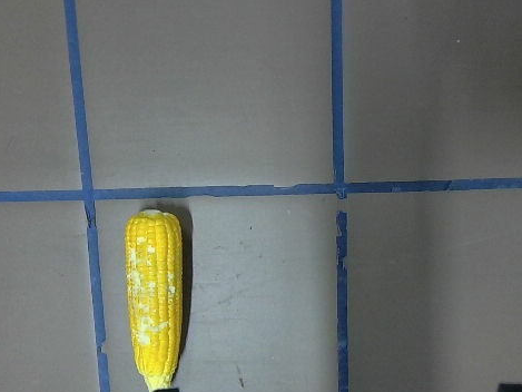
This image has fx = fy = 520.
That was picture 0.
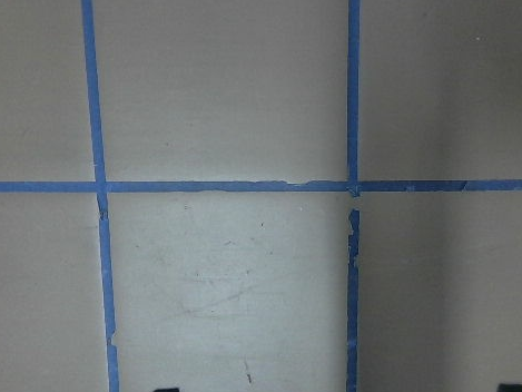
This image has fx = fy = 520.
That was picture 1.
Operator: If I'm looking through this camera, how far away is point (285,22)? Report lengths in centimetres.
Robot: 42.3 cm
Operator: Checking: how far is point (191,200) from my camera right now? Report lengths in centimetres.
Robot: 45.2 cm
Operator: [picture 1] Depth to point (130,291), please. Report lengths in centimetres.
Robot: 47.0 cm
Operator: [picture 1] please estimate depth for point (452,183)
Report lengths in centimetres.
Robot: 42.6 cm
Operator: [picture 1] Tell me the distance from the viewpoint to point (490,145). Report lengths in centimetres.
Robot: 41.9 cm
